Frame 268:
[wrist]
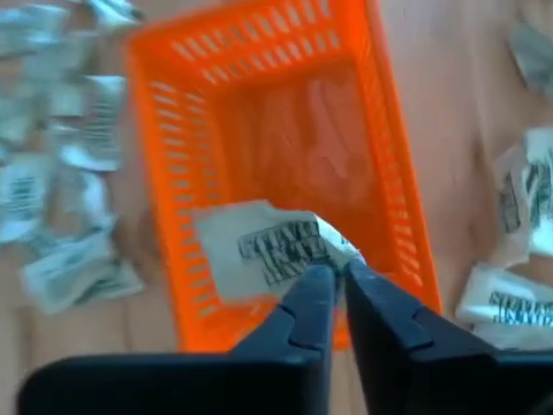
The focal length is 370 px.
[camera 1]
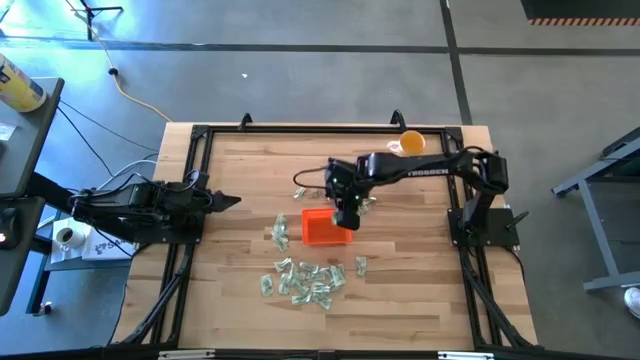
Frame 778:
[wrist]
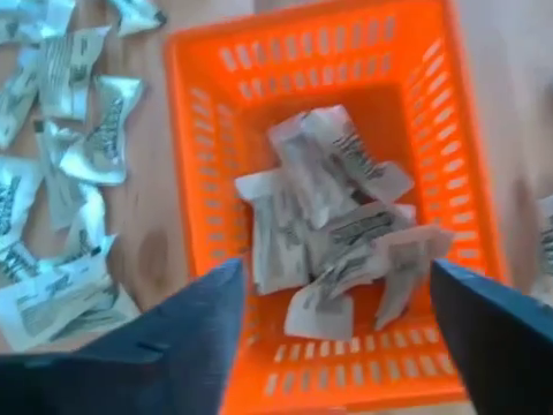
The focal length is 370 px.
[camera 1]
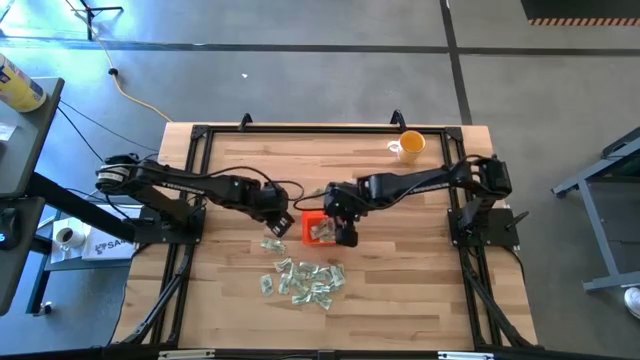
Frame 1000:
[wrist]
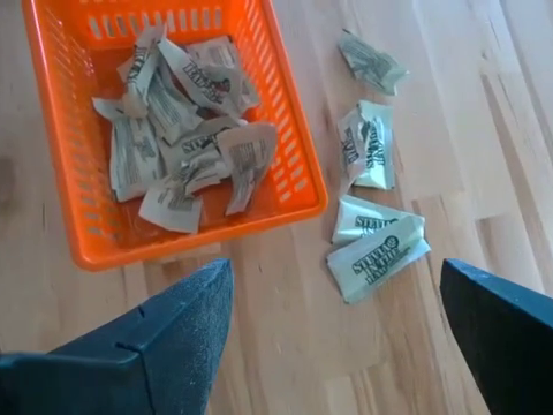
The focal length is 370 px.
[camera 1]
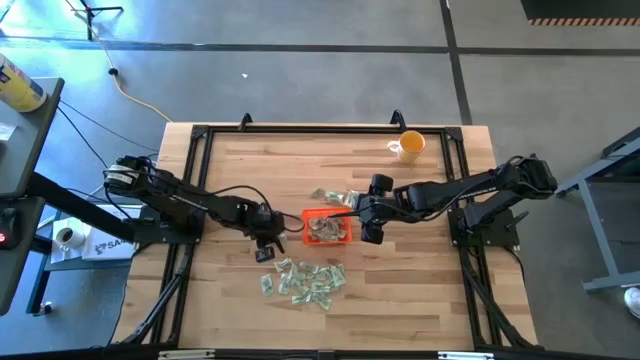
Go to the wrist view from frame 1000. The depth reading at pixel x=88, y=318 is 20.5 cm.
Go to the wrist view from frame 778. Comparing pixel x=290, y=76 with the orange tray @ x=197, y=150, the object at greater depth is pixel x=290, y=76.
